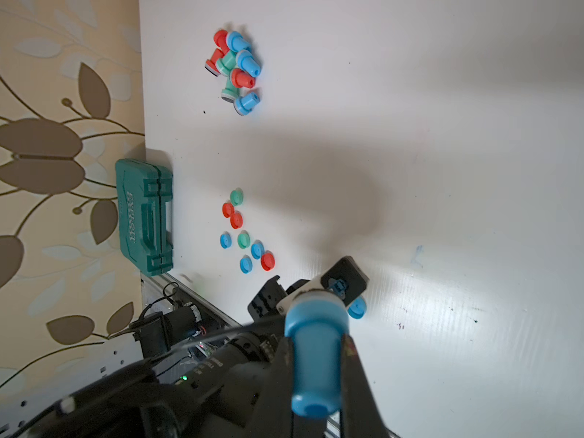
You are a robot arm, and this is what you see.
**Compare the depth of the surface at x=579, y=327 and the surface at x=319, y=389; which is closer to the camera?**
The surface at x=319, y=389.

**What's the distance from my viewpoint to the surface at x=385, y=69, in centimeters? Roughly is fine.**
25 cm.

**which is nearer, the surface at x=521, y=173 or the surface at x=388, y=311**
The surface at x=521, y=173.

**Estimate the distance from the camera to the surface at x=526, y=78. (Unit: centimeters) Roughly is fine.**
18 cm.

**Taking 20 cm as the threshold, is the surface at x=341, y=96 beyond it from the camera?**
Yep.

